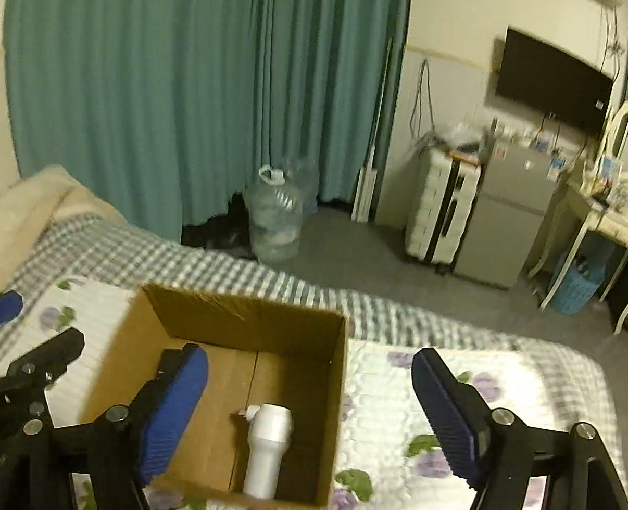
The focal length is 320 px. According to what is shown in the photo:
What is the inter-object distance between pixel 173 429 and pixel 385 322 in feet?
1.224

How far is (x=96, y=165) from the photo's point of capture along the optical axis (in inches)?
40.61

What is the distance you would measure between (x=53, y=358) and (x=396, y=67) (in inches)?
77.49

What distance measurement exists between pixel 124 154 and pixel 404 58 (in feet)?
5.087

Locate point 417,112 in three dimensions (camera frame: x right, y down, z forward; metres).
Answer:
(0.606, -0.836, 1.677)

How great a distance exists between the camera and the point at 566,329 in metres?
1.378

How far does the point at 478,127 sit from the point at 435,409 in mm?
1813

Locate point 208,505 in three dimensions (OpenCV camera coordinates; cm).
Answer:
(-10.9, 25.8, 24.4)

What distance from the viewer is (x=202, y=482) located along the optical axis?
0.258 meters

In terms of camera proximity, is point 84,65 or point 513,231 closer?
point 84,65

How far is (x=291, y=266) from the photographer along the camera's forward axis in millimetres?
1692

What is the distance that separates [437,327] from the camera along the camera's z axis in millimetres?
429

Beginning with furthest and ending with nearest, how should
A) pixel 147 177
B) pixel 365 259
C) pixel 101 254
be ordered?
pixel 365 259 → pixel 147 177 → pixel 101 254

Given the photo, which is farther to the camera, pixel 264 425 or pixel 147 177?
pixel 147 177

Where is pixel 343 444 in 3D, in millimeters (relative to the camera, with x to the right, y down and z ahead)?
(32, 202, 299)

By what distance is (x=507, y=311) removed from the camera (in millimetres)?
1498

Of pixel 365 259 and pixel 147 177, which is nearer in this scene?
pixel 147 177

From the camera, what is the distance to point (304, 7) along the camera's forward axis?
1.563m

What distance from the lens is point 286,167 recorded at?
77.21 inches

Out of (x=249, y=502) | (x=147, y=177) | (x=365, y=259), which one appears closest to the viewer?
(x=249, y=502)

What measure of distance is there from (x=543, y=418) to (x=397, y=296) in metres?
1.277

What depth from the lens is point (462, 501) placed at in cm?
21.6

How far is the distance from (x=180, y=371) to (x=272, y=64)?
7.014 feet
